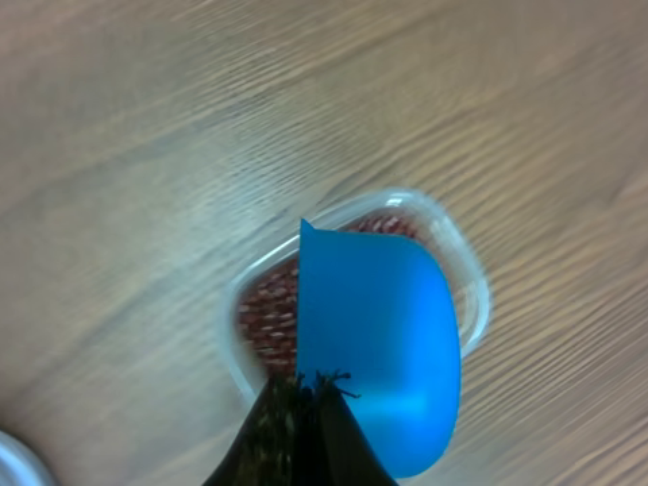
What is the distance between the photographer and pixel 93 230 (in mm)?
313

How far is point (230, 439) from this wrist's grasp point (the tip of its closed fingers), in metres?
0.251

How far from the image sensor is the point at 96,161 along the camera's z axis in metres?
0.317

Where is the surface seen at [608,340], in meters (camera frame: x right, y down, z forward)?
(0.227, 0.078, 0.354)

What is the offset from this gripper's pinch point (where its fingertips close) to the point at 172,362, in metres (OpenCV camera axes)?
(-0.107, 0.052, 0.217)

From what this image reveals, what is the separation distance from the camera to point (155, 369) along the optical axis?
310 mm

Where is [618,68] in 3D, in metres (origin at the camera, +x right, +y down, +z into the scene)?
(0.252, -0.149, 0.377)

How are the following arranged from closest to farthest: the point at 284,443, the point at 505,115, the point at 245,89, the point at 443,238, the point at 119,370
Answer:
the point at 284,443
the point at 443,238
the point at 119,370
the point at 245,89
the point at 505,115

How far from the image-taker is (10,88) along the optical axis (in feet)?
1.028

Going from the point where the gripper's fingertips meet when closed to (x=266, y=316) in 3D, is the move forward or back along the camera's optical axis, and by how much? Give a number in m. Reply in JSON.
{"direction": "forward", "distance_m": 0.180}

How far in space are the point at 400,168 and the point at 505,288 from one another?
0.412 feet

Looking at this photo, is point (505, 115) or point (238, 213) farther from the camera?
point (505, 115)

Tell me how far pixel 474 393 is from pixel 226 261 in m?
0.214

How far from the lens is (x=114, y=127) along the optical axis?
0.321 m

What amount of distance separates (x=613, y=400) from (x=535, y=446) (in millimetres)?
75

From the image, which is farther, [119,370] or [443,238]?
[119,370]

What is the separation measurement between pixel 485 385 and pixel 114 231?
0.302 m

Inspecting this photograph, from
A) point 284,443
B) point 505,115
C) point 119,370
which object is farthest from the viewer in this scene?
point 505,115

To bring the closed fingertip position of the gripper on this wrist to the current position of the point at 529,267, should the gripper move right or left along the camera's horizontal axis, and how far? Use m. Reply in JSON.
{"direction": "right", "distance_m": 0.166}

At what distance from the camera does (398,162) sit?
0.346 metres

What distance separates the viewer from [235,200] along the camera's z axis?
0.327m

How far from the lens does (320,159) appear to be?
33.8 centimetres

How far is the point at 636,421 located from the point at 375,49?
362 mm

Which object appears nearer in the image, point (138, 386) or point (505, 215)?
point (138, 386)

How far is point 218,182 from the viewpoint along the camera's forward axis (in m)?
0.327

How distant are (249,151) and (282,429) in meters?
0.286

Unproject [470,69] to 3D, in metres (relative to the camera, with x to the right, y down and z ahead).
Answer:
(0.120, -0.142, 0.360)
